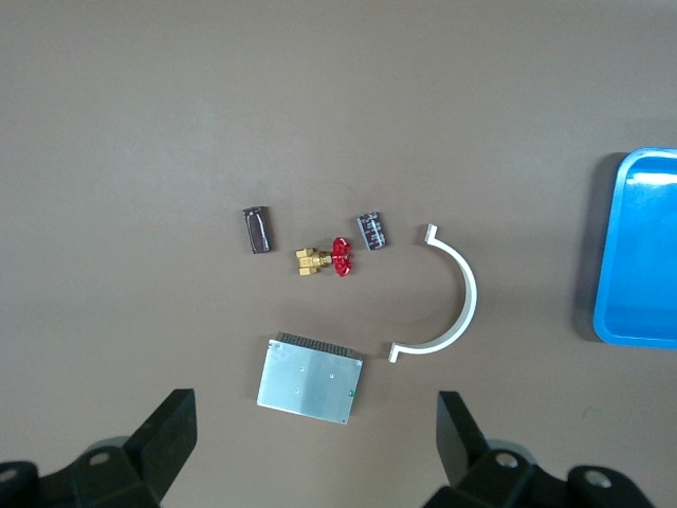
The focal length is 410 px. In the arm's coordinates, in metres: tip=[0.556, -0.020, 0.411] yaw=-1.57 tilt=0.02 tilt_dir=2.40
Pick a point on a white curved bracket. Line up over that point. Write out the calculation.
White curved bracket: pixel (455, 332)
Where the gripper would land: (338, 275)
Gap right in the picture ~ 0.158 m
Gap up in the picture ~ -0.084 m
Picture right, in the arm's axes = (cos(yaw), sin(yaw)) = (cos(-1.57), sin(-1.57)) = (0.001, -1.000)
Picture up, in the arm's axes = (-sin(yaw), cos(yaw)) = (1.000, 0.001)
Move = gap right * picture right + gap up * picture up = 0.158 * (0.001, -1.000) + (-0.084) * (1.000, 0.001) = (-0.084, -0.158) m
Goal = tip + move = (0.556, -0.020) + (-0.084, -0.158) = (0.472, -0.178) m
Distance to move = sqrt((-0.084)**2 + (-0.158)**2) = 0.179 m
Lined up before the move (within 0.02 m)? 0.179 >= 0.02, so no
